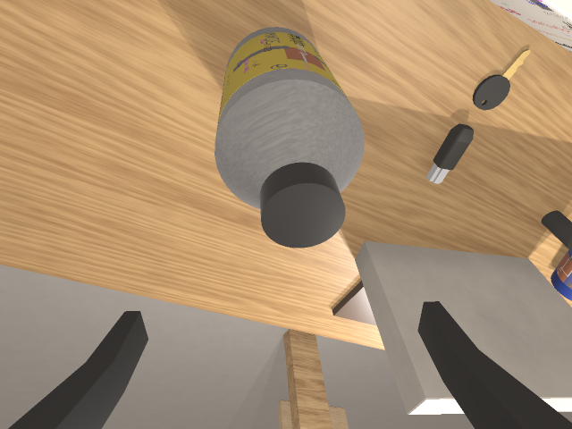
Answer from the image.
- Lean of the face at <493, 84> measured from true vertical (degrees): 90
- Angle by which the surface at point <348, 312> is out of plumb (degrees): 90
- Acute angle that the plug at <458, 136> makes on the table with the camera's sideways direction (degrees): 77
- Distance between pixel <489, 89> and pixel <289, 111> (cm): 19.3
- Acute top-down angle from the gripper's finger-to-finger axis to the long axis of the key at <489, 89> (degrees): 82
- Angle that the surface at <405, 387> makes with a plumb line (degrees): 0
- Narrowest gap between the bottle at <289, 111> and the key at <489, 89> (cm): 11.3
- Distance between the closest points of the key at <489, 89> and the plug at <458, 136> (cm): 1.4
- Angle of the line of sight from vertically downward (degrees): 40
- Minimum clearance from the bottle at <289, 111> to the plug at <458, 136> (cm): 10.9
